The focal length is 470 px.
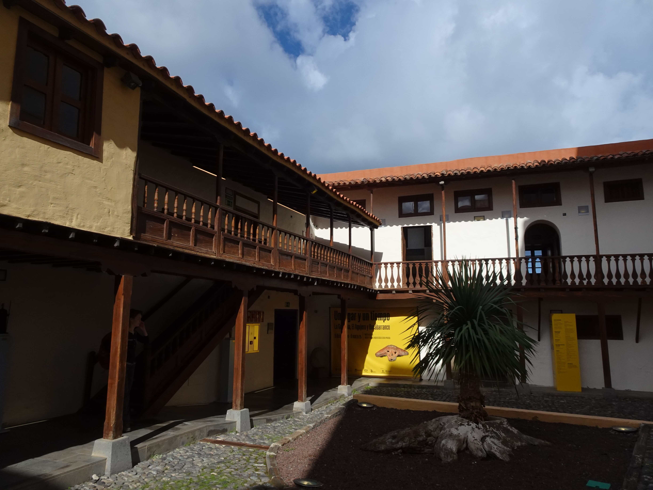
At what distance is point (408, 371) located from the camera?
1545 cm

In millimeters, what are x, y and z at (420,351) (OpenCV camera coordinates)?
(1737, 1973, 8773)

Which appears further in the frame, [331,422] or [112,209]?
[331,422]

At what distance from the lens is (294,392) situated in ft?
40.3

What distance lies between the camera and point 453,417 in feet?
24.4

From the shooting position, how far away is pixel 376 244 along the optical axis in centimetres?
1708

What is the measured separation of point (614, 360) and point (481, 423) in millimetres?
9005

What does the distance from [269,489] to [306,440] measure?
2451 mm

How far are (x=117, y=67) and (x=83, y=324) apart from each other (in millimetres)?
4323

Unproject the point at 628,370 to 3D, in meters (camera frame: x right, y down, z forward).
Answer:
(8.67, 3.60, 13.62)

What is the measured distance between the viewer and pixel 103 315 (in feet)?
27.4

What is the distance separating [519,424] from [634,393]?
6628 millimetres

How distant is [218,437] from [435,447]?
338 centimetres

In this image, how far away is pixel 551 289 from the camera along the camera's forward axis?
44.8 ft

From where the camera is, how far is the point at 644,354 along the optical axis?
44.5ft

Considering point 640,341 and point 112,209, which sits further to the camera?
point 640,341

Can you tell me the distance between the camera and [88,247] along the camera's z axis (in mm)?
5402

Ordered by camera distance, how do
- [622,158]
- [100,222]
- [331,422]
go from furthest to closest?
[622,158], [331,422], [100,222]

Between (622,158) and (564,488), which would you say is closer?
(564,488)

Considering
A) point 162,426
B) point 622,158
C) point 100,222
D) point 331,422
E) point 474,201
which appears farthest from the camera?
point 474,201

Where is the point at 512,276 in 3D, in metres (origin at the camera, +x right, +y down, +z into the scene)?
(5.59, 0.95, 14.30)

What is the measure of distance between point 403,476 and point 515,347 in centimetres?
246

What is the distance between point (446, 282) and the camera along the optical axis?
8.16 metres
